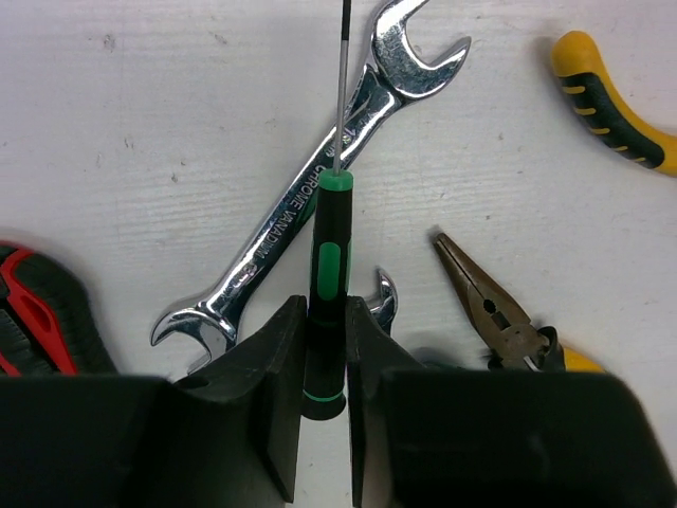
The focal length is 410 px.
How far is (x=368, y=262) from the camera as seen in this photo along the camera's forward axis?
0.166 metres

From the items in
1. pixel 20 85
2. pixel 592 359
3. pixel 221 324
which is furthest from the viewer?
pixel 592 359

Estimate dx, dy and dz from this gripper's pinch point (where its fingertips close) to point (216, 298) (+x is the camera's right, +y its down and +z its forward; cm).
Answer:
(-4.4, -0.1, 1.5)

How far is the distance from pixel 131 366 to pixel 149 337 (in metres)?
0.018

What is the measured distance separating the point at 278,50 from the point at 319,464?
19.1 cm

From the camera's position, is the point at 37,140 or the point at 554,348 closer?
the point at 37,140

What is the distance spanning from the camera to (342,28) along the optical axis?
0.402 ft

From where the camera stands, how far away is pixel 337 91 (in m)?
0.138

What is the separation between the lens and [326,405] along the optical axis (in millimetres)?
154

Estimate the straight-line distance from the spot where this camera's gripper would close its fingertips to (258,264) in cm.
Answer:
3.1

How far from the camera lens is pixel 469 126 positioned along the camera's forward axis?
147 mm

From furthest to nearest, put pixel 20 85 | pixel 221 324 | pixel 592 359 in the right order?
pixel 592 359 > pixel 221 324 > pixel 20 85

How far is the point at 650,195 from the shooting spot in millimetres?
164

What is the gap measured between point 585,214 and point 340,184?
0.110 metres

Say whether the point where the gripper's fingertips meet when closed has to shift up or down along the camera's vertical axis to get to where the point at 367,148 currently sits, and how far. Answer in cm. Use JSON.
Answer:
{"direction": "up", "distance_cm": 5.6}

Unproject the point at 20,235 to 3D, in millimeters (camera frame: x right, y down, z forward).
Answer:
(-117, -9, 149)

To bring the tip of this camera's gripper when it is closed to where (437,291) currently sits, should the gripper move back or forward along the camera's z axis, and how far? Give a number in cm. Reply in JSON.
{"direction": "forward", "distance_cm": 2.5}

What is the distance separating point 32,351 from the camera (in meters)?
0.150

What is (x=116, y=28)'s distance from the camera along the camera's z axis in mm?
125

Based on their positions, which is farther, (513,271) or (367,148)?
(513,271)

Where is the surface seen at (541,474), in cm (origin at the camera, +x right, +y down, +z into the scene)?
(1.4, 1.5, 2.9)

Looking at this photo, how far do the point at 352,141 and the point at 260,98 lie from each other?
0.034 meters

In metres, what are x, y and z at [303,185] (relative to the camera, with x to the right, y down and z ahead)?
(-0.014, -0.026, 0.147)

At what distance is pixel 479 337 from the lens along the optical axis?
0.612ft

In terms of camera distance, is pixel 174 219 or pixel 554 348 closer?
pixel 174 219

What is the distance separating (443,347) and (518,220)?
65 mm

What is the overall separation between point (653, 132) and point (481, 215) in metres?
0.062
